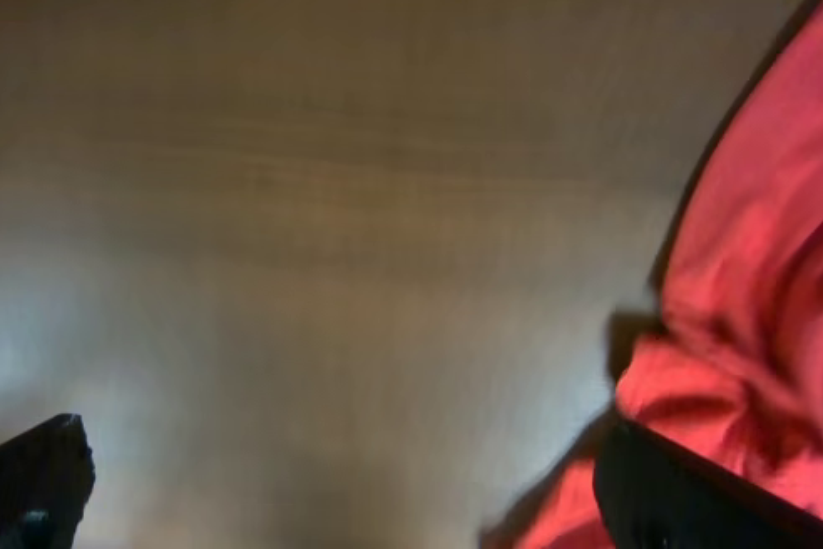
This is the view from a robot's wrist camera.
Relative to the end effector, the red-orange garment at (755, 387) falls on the right.
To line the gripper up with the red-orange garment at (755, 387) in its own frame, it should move 21.1 cm right and 11.0 cm down.
